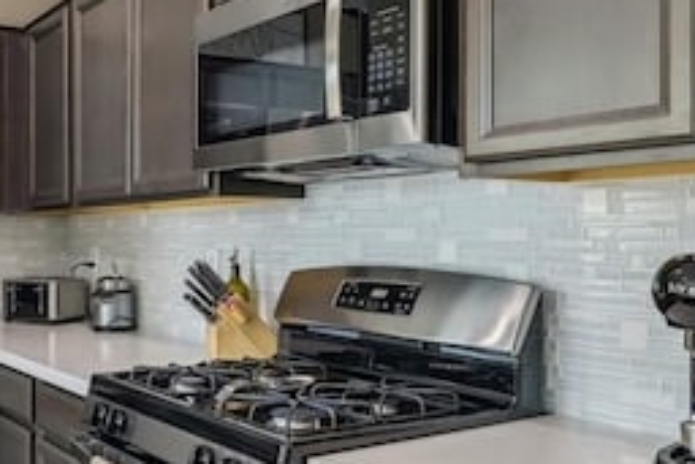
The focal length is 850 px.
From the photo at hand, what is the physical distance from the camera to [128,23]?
2.60 meters

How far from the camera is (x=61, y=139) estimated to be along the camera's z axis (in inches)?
117

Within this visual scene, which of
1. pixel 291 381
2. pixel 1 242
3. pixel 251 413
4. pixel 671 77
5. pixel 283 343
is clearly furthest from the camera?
pixel 1 242

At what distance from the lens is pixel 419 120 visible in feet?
5.25

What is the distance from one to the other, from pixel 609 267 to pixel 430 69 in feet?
1.70

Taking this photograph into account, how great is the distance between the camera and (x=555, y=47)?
1.49m

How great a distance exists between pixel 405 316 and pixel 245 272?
2.65 ft

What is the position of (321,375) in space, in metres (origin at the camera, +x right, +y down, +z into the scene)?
(-0.07, 0.34, 2.01)

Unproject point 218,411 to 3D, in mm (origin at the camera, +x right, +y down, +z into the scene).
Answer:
(-254, 346, 1613)

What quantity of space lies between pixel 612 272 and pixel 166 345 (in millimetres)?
1535

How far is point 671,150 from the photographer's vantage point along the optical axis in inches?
54.2

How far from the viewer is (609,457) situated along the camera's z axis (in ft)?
4.97

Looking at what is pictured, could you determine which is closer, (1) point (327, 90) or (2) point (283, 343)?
(1) point (327, 90)

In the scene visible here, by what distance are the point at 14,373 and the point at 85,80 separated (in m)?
1.04

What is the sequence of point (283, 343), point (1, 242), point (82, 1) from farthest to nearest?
point (1, 242) → point (82, 1) → point (283, 343)

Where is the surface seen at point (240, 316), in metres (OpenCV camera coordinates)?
(-0.32, 0.24, 2.42)

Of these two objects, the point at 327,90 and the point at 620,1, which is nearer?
the point at 620,1

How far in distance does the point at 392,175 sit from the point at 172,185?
0.64m

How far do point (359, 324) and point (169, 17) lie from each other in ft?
3.45

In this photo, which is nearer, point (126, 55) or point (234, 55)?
point (234, 55)

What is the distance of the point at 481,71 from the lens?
159 cm

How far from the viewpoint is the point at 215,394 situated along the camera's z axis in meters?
1.75

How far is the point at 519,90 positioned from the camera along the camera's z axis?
153 centimetres
